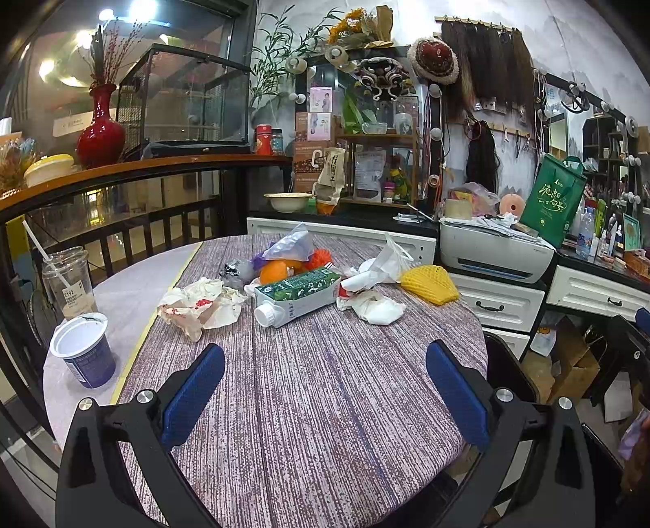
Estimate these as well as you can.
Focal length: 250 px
I need to know if the surface at (474, 279) is closer than 2000 millimeters to the camera. (Y/N)
Y
How far does the surface at (203, 118) sit from the surface at (314, 386)?
1523 millimeters
Q: distance between the surface at (474, 279) and the surface at (371, 395)?
704 millimeters
How far are the surface at (424, 133) and the surface at (111, 295) from each other?
1234 millimeters
am i right that the surface at (371, 395) is further from camera than the surface at (111, 295)
(Y/N)
N
I'd like the distance from the camera to the surface at (364, 98).
1005 millimeters
For this image, determine the depth of the surface at (424, 133).
944 millimeters
